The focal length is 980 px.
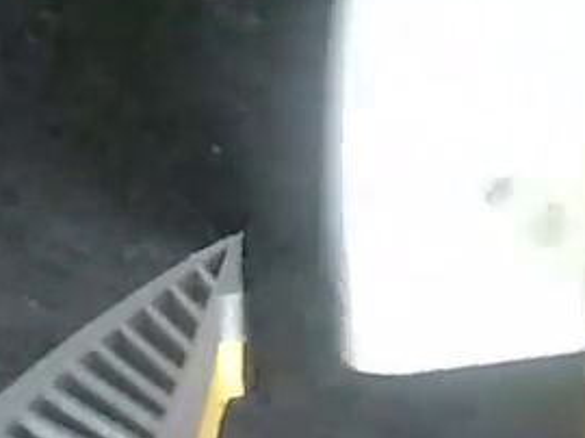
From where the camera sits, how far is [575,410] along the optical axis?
0.146 metres

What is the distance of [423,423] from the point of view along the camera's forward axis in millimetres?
144

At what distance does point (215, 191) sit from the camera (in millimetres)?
120

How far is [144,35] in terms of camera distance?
10.9 cm

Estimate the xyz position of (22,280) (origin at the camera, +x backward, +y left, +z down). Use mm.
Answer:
(-124, 33, 7)

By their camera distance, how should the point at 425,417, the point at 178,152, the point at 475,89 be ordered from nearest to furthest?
1. the point at 475,89
2. the point at 178,152
3. the point at 425,417

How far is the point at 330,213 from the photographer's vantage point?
0.405 ft

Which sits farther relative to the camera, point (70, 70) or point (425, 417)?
point (425, 417)

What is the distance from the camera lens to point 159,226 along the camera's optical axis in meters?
0.122

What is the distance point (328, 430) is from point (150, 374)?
44 mm

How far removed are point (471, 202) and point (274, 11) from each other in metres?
0.031

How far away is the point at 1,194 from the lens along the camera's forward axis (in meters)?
0.117

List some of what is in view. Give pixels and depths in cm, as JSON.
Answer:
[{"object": "white oblong socket block", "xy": [495, 155], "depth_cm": 9.7}]

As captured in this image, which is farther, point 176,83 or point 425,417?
point 425,417

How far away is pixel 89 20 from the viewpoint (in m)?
0.107

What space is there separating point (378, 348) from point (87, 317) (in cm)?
3.9

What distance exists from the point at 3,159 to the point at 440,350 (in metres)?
0.054

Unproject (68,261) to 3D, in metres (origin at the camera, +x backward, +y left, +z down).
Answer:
(-0.123, 0.027, 0.005)
